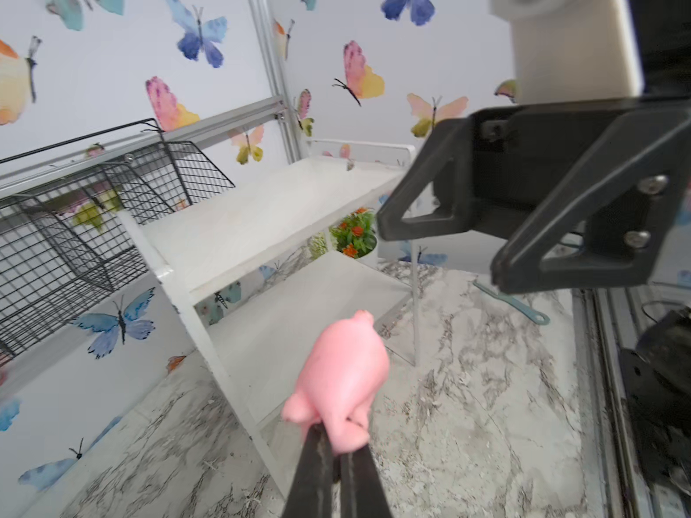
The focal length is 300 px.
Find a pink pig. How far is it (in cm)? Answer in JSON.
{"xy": [341, 404], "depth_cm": 8.0}
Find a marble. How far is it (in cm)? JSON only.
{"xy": [476, 437], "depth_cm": 42.8}
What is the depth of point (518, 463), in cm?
39.5
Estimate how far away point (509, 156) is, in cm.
13.9
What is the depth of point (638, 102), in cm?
9.6
